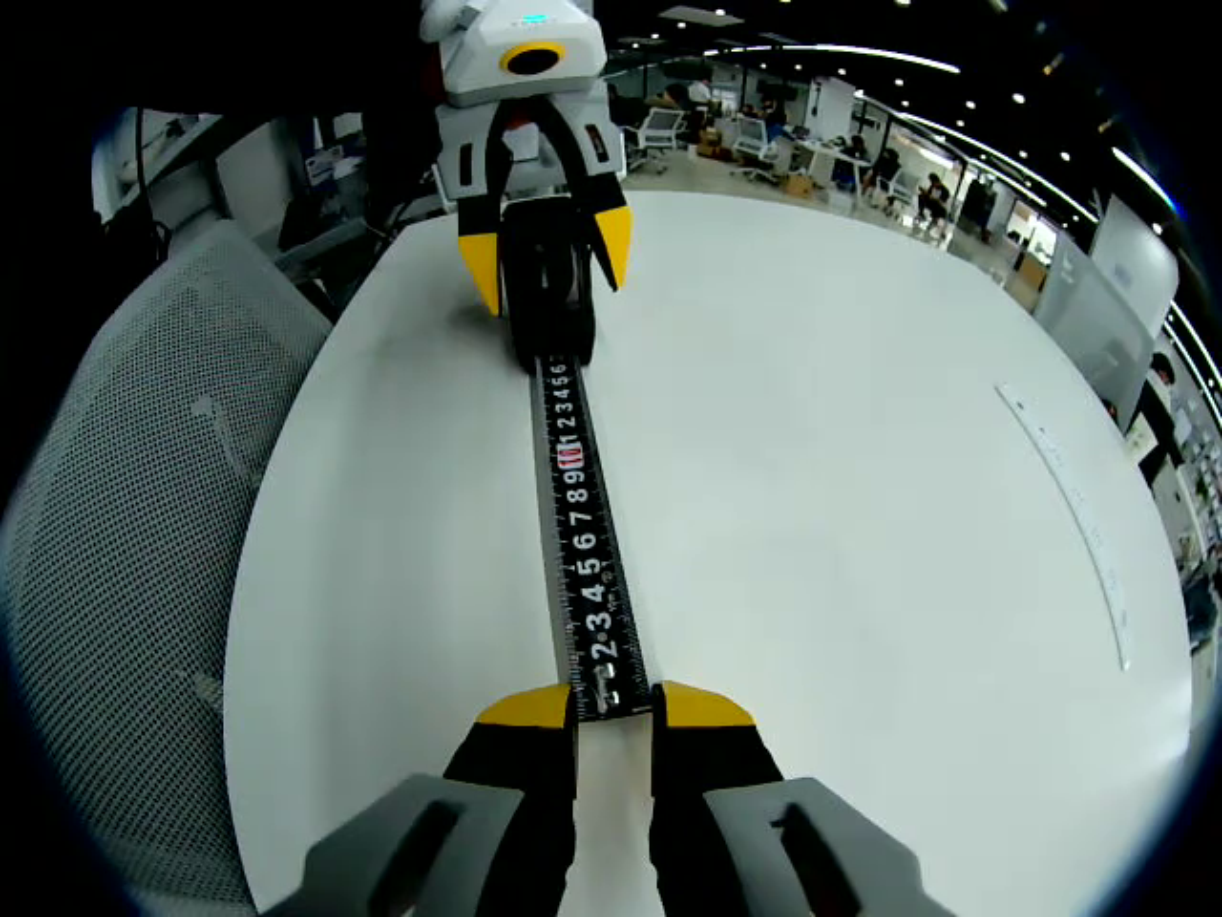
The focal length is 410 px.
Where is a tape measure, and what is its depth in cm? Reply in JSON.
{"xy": [608, 679], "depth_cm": 11.6}
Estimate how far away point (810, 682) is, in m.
0.127
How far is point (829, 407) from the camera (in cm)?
20.6
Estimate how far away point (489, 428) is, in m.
0.192
